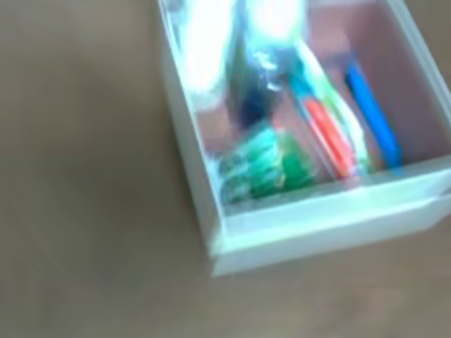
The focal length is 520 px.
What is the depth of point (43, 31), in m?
0.49
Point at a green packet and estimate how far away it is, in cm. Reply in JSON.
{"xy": [266, 167], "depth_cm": 40.5}
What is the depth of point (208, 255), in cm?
40.7
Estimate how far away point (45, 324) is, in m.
0.38
